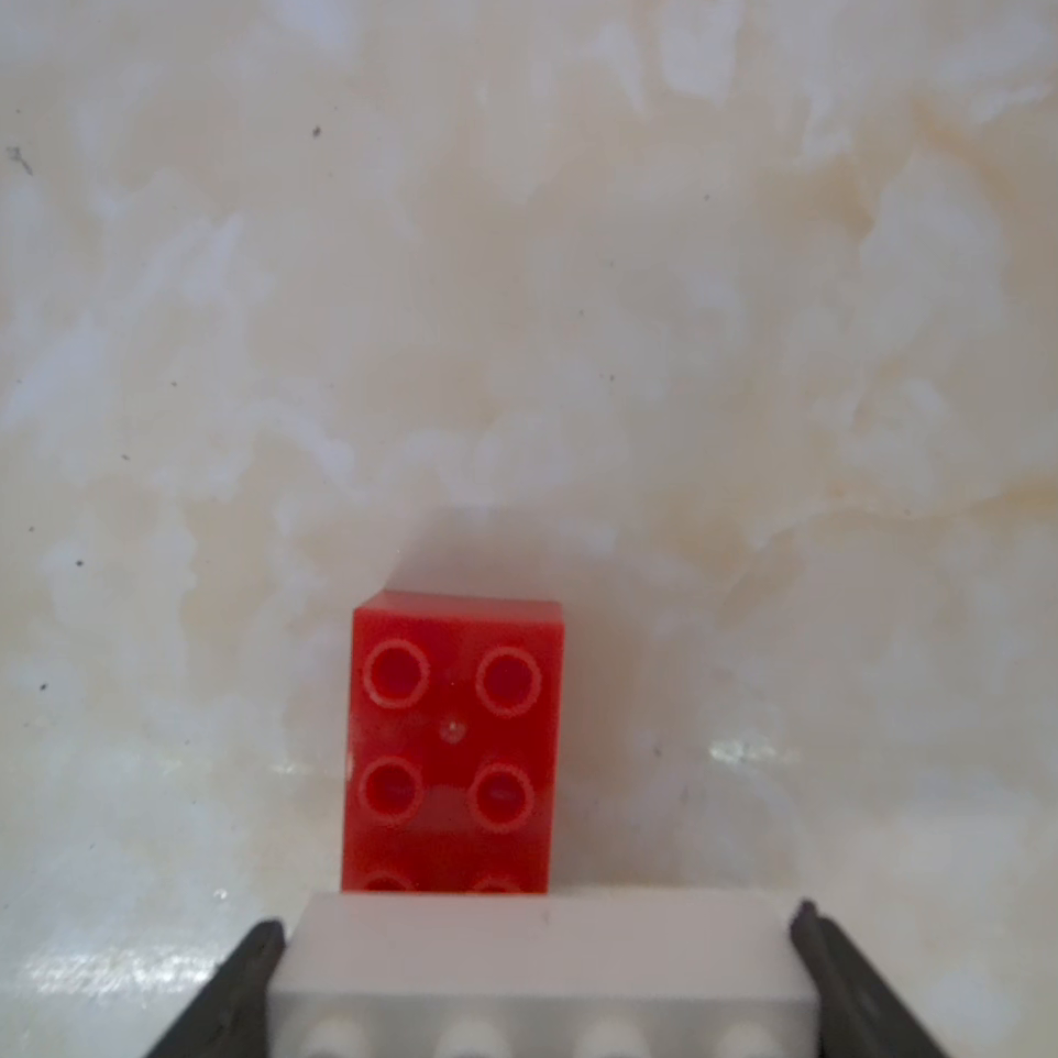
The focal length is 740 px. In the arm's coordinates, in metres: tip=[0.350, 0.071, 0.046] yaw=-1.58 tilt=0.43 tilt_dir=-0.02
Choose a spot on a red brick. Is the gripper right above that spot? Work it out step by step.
Red brick: pixel (451, 742)
Where the gripper would land: (545, 980)
Error right in the picture: about -0.013 m
Error up in the picture: about 0.026 m
Picture right, in the arm's axes = (cos(yaw), sin(yaw)) = (cos(-1.58), sin(-1.58)) = (-0.009, -1.000)
Picture up, in the arm's axes = (-sin(yaw), cos(yaw)) = (1.000, -0.009)
Move = error right * picture right + error up * picture up = -0.013 * (-0.009, -1.000) + 0.026 * (1.000, -0.009) = (0.026, 0.013) m
New position = tip + move = (0.350, 0.071) + (0.026, 0.013) = (0.376, 0.084) m
Length of the move = sqrt(0.026^2 + 0.013^2) = 0.029 m
Lined up (within 0.02 m)? 0.029 >= 0.02, so no
